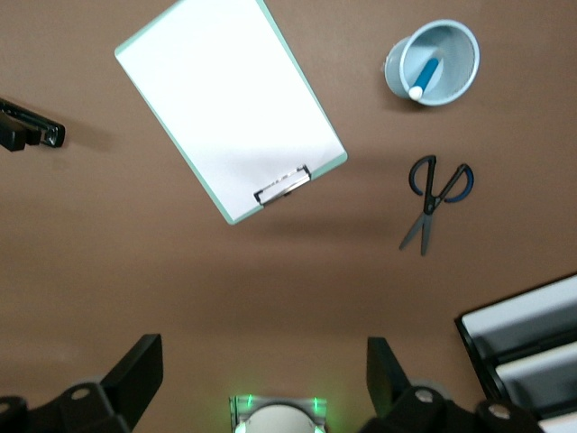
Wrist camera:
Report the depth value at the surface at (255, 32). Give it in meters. Roughly 0.483 m.
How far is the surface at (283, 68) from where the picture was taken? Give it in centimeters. It's about 49.6 cm away.
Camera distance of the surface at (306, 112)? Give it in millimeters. It's 513 mm away.
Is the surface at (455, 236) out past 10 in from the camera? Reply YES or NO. YES.
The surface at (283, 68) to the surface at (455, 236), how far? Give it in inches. They're about 14.8 in apart.
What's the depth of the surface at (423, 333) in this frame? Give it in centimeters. Somewhere near 62.6 cm.
